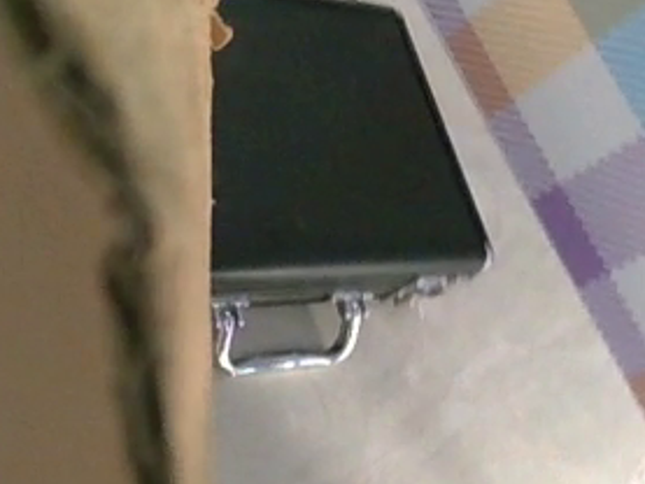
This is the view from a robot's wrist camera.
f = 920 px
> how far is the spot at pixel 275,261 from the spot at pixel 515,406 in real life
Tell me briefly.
Straight line: 25.0 cm.
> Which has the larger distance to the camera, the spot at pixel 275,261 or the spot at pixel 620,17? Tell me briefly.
The spot at pixel 620,17, by depth.
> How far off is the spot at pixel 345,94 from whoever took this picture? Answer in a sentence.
It's roughly 59.2 cm from the lens.
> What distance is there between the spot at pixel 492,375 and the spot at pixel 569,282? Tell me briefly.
Approximately 14.2 cm.
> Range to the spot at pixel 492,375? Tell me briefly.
Roughly 65.8 cm from the viewpoint.
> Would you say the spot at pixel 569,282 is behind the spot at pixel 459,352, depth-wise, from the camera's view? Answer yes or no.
yes
